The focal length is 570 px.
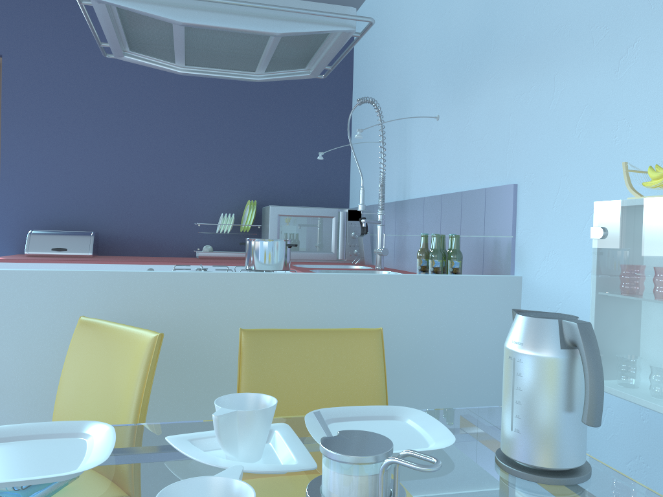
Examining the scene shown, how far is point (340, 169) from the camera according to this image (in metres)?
4.07

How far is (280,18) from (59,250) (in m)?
2.25

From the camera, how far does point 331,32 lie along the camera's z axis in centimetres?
183

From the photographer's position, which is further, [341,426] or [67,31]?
[67,31]

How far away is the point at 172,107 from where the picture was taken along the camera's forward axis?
3.78 m

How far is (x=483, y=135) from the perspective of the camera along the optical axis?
7.39 feet

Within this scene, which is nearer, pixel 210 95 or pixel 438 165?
pixel 438 165

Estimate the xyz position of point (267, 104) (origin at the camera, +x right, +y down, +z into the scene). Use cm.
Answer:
(-44, -99, 394)

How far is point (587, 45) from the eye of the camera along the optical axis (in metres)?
1.67

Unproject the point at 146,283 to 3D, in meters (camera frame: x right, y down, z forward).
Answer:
(-0.54, 0.10, 1.67)

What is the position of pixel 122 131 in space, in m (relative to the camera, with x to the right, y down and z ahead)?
(-1.35, -0.76, 3.71)

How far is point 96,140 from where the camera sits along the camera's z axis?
12.1 feet

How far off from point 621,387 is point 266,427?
2.92 ft

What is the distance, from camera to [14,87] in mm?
3551

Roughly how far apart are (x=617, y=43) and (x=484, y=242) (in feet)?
2.80

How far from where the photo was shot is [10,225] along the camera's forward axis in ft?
11.7

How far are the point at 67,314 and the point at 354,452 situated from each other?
1.22 metres

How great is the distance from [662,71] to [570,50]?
394 mm

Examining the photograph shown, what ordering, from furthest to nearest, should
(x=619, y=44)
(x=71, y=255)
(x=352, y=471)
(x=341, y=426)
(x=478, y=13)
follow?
1. (x=71, y=255)
2. (x=478, y=13)
3. (x=619, y=44)
4. (x=341, y=426)
5. (x=352, y=471)

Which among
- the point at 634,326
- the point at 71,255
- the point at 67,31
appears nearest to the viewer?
the point at 634,326

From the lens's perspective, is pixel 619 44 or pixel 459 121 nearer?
pixel 619 44

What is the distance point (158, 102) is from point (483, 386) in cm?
283

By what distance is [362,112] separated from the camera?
3.84 m
